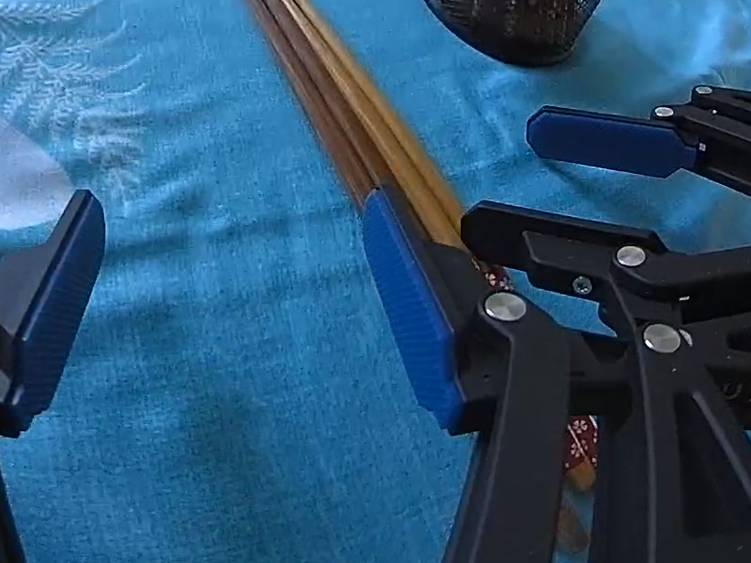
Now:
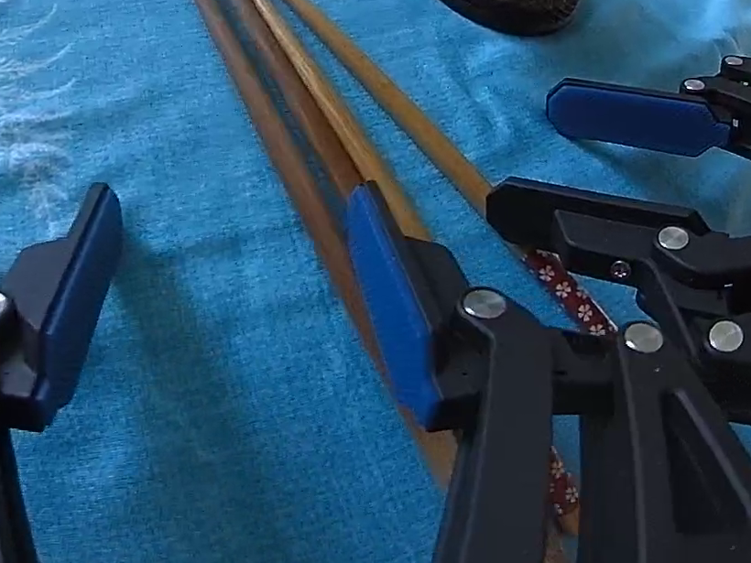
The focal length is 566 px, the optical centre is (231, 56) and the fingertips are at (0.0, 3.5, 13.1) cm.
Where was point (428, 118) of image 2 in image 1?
[444, 132]
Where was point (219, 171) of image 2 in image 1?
[270, 165]
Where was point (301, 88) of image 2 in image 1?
[339, 101]
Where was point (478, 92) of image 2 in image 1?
[487, 111]
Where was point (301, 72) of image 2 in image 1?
[338, 89]
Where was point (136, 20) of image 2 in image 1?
[197, 38]
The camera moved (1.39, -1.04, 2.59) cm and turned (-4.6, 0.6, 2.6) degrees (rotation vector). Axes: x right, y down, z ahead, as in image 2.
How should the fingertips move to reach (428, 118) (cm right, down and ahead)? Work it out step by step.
Same point in image 1: (444, 132)
Lens distortion: small
Without the rotation = (444, 132) rotated by (4.6, -0.6, -2.6) degrees = (438, 76)
Shift in y = 76 - 118 = -42 px
Pixels from centre = 76 - 56 = 20 px
Depth = (focal length · move down - pixels from centre · move ahead) / shift = (566 · (-1.04) - 20 · 2.59) / (-42) = (-588.64 - 51.8) / (-42) = -640.44 / (-42) = 15.2 cm
Right of the camera ≈ 5.6 cm
Down from the camera ≈ 1.8 cm
Offset = (right, down, depth) - fingertips = (5.6, 1.8, 15.2) - (0.0, 3.5, 13.1) = (5.6, -1.7, 2.1) cm
Between the fingers? no
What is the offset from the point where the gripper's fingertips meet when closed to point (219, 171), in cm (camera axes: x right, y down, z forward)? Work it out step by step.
Same point in image 1: (270, 165)
Lens distortion: small
Without the rotation = (270, 165) rotated by (4.6, -0.6, -2.6) degrees = (267, 117)
Shift in y = 117 - 171 = -54 px
Pixels from centre = 117 - 56 = 61 px
Depth = (focal length · move down - pixels from centre · move ahead) / shift = (566 · (-1.04) - 61 · 2.59) / (-54) = (-588.64 - 157.99) / (-54) = -746.63 / (-54) = 13.8 cm
Right of the camera = (x - centre x) · depth / focal length = (219 - 231) · 13.8 / 566 = -0.3 cm
Down from the camera = (y - centre y) · depth / focal length = (171 - 56) · 13.8 / 566 = 2.8 cm
Offset = (right, down, depth) - fingertips = (-0.3, 2.8, 13.8) - (0.0, 3.5, 13.1) = (-0.3, -0.7, 0.7) cm
Between the fingers? maybe
